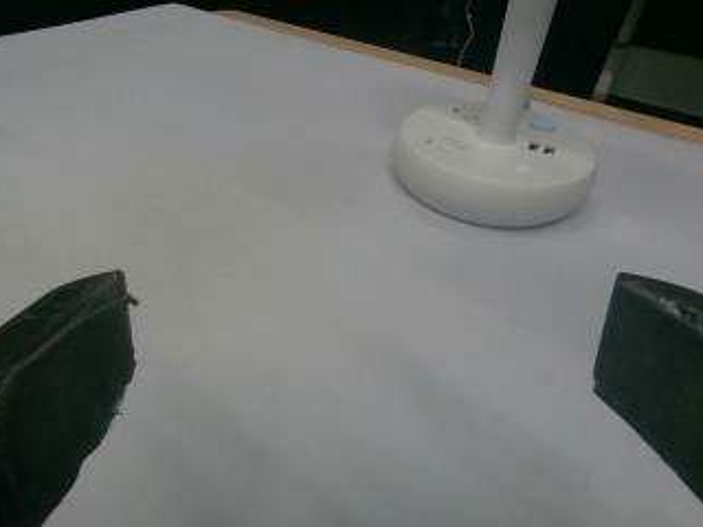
[request] Need to know if the surface at (504, 227) is further from the camera than the surface at (488, 301). Yes or no?
[reply] Yes
[request] From where the camera stands, is the small pale-blue button located at (545, 124) or the surface at (214, 457) closer?
[reply] The surface at (214, 457)
[request] How far is the surface at (113, 455) from me, looking through this camera? Roughly is fine.
[reply] 152mm
[request] What is the distance between the camera and the surface at (190, 159)? Roughly is fine.
[reply] 306mm
[request] What depth would a depth sensor at the camera report for the surface at (110, 249)? Roughly is fine.
[reply] 231mm
